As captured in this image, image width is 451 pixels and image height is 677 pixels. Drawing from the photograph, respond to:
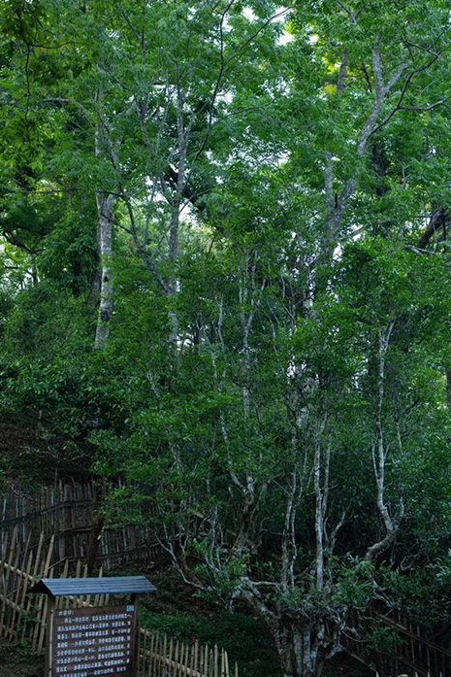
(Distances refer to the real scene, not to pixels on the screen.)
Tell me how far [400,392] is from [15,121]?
21.2 ft

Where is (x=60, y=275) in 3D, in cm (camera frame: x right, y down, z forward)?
(-499, -191, 2215)

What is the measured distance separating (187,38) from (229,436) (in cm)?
701

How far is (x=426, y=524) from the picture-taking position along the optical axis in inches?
394

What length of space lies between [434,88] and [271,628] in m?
11.3

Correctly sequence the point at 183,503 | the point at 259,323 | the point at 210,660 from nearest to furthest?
the point at 210,660 → the point at 183,503 → the point at 259,323

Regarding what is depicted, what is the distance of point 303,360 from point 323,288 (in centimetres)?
166

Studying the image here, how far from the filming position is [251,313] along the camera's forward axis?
1081 cm

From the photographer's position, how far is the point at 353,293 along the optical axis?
10.1 meters

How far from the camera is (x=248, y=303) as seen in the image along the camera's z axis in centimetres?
1058

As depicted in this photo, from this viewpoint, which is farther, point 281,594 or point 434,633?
point 434,633

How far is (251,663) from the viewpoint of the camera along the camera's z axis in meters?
10.5

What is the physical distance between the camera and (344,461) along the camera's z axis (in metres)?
11.3

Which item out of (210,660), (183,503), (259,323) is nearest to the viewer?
(210,660)

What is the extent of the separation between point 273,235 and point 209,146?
20.4 feet

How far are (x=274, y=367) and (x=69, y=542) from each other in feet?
17.9

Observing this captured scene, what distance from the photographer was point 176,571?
42.1 ft

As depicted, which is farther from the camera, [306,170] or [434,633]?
[306,170]

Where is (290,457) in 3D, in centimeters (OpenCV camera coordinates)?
(87, 159, 975)

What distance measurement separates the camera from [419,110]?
47.8 feet

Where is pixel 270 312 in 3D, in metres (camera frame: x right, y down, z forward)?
(0.68, -0.40, 11.01)

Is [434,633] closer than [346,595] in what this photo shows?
No

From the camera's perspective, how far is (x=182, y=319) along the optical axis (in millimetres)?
11060
